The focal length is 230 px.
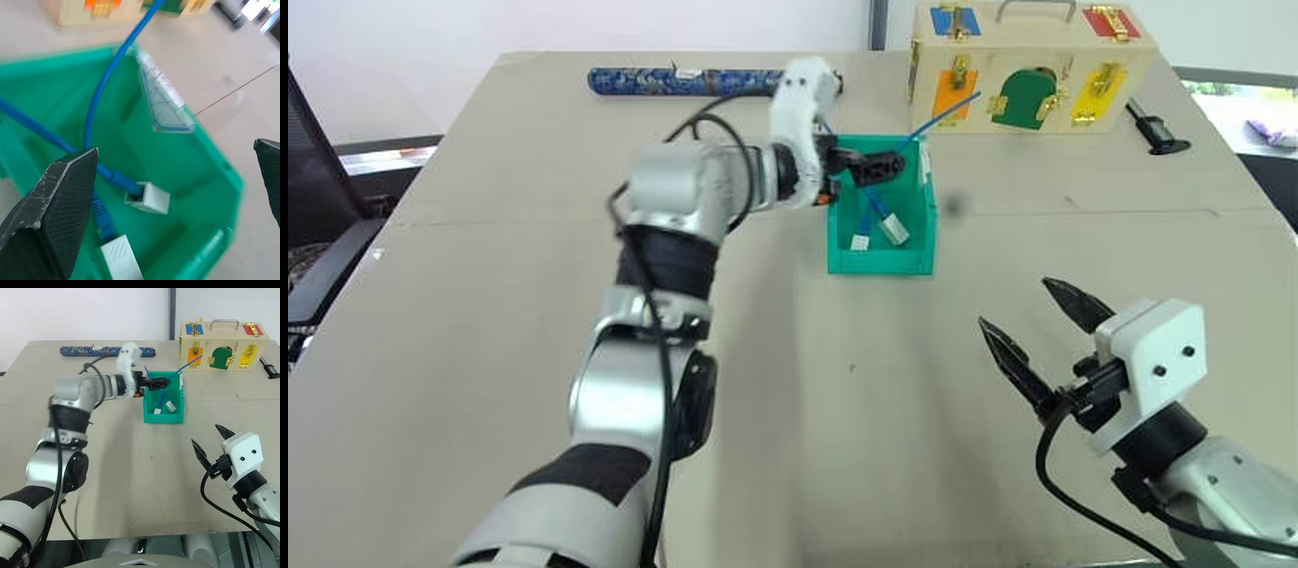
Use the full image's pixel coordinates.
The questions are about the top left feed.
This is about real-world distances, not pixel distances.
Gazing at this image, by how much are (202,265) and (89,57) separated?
16.4 centimetres

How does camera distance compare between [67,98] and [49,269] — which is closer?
[49,269]

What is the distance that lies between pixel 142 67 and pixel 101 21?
0.16 metres

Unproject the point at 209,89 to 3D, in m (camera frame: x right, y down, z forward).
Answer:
(0.109, -0.081, 0.356)

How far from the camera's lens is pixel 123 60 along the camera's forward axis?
0.18 meters

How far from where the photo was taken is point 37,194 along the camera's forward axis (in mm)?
65

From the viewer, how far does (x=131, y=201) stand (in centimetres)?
19.5

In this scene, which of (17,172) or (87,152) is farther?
(17,172)

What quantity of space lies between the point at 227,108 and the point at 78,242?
0.32m

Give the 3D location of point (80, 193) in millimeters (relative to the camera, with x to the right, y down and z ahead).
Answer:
(-20, 18, 80)

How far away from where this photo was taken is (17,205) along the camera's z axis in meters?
0.06

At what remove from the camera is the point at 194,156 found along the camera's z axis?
0.561ft

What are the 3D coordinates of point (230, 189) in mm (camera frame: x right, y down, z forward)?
(63, 35, 157)

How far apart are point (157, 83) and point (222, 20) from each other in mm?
473

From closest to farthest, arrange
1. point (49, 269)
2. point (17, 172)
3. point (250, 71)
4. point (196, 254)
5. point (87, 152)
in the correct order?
1. point (49, 269)
2. point (87, 152)
3. point (17, 172)
4. point (196, 254)
5. point (250, 71)

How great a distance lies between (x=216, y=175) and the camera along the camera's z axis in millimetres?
163

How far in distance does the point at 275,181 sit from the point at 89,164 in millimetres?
71

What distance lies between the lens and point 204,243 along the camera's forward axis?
0.16m

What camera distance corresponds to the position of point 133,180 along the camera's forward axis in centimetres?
21.0

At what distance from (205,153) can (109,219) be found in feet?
0.29

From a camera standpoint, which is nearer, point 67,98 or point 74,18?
point 67,98

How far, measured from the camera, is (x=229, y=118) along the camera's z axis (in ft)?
1.10

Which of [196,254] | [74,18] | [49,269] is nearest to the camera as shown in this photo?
[49,269]
